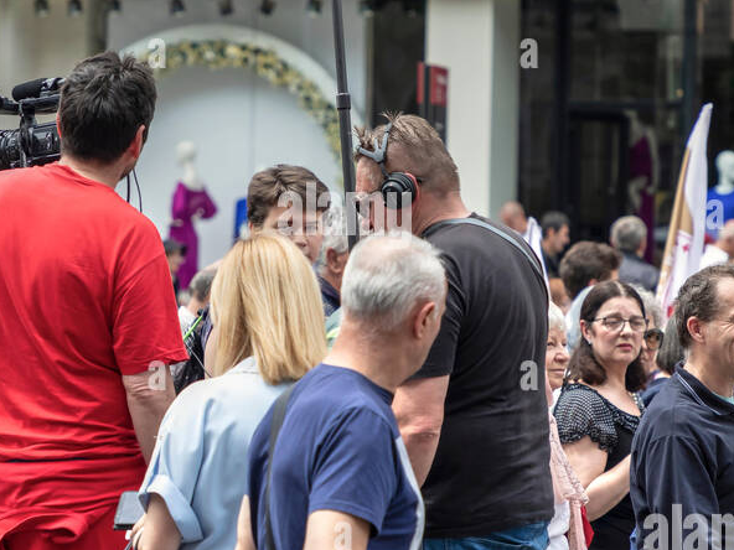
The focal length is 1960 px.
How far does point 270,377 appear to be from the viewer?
4447mm

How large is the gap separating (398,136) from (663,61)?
1228 centimetres

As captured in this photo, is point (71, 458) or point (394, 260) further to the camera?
point (71, 458)

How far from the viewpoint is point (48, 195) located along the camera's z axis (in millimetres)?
4936

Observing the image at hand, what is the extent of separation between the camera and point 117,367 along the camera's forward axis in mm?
4931

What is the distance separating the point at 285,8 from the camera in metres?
17.7

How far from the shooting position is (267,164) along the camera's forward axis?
17.6 meters

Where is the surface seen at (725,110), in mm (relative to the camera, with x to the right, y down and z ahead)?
(3046, -1394, 16676)

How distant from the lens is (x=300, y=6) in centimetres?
1774

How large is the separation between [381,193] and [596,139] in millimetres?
12351

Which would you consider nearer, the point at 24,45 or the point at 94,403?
the point at 94,403

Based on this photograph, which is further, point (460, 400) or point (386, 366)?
point (460, 400)

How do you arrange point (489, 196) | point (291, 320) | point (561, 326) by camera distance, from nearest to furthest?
point (291, 320)
point (561, 326)
point (489, 196)

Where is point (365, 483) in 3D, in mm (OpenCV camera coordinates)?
(-4, 394, 3702)

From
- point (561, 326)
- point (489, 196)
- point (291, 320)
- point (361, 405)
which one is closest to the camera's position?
point (361, 405)

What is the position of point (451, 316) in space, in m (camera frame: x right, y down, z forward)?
(0.20, 0.10, 4.67)

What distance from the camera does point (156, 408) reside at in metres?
4.89

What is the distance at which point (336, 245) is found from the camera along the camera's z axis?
19.8 feet

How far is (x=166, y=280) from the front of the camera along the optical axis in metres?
4.95

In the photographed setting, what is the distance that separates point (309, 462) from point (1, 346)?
1445 millimetres

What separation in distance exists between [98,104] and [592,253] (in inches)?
195

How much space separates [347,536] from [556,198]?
13.7 meters

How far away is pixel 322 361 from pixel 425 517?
28.7 inches
